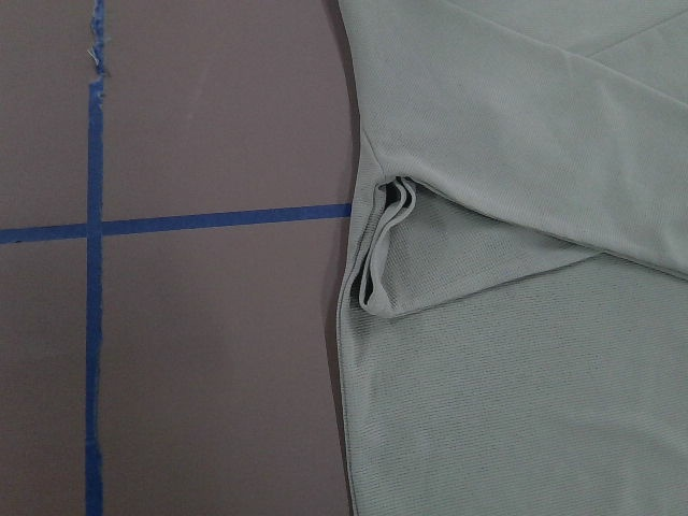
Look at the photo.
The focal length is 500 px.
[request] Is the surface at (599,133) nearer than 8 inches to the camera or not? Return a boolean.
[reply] false
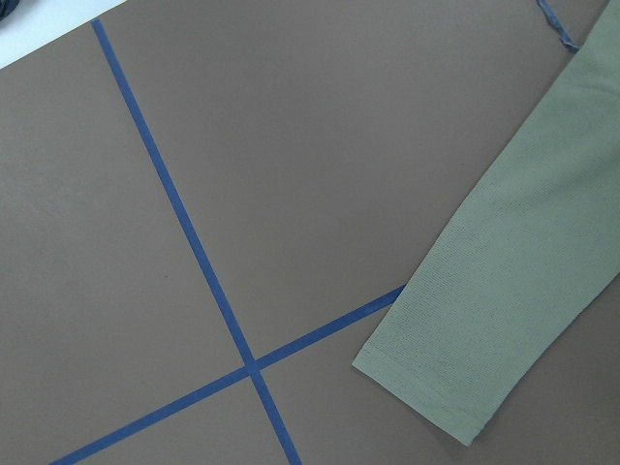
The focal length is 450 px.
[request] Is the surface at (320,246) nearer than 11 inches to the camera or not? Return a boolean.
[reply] false
